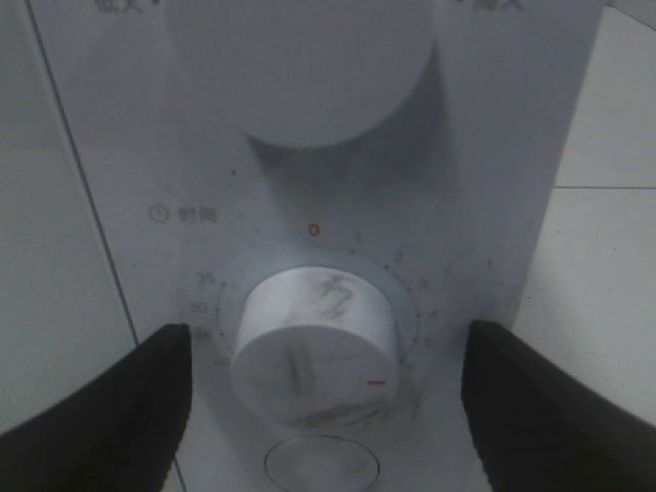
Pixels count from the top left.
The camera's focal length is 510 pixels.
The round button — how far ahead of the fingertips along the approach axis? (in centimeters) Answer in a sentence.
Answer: Along the gripper's pointing direction, the round button lies ahead of the fingertips by 2.0 cm.
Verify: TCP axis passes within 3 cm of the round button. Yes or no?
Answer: No.
